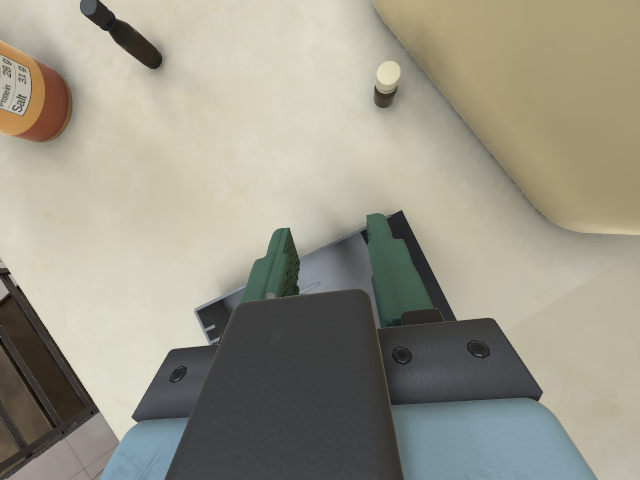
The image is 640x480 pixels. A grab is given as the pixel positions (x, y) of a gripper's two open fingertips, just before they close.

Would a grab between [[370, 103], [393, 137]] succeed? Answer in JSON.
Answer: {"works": false, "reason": "finger_hits_object"}

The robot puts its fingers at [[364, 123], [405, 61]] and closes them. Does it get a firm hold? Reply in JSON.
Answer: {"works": false, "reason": "blocked"}

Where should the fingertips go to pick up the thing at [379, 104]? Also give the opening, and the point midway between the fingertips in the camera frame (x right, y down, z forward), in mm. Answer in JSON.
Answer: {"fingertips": [[374, 59], [395, 126]], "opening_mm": 66, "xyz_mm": [61, -138, 241]}

